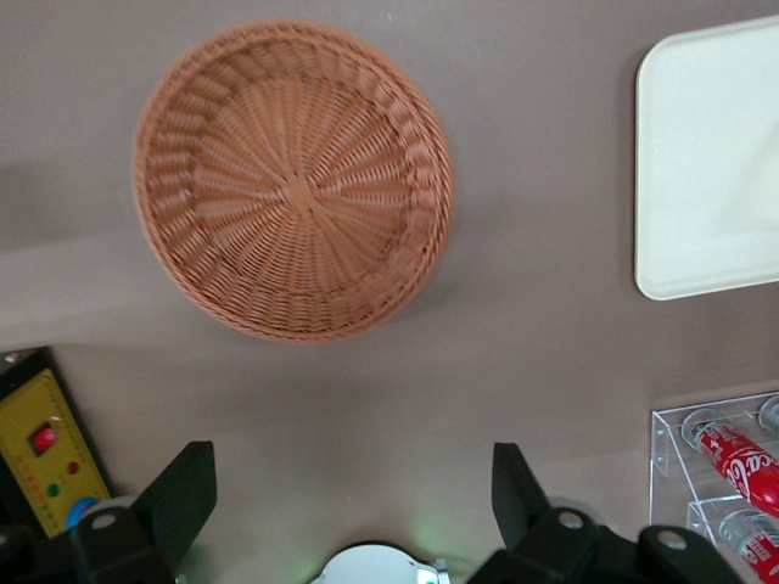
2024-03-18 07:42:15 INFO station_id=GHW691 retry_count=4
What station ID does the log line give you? GHW691
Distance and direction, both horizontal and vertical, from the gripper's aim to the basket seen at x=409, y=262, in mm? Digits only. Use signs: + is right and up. (+31, +36)
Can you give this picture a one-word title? Tabletop
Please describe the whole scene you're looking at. I see a plain greyish surface with a round woven basket, a white tray with rounded corners, and a clear rack holding red Coca-Cola bottles. At the lower left is a yellow and black panel with a red switch and coloured buttons. Dark gripper fingers reach in from the bottom edge.
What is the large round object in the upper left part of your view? It's a round woven wicker basket.
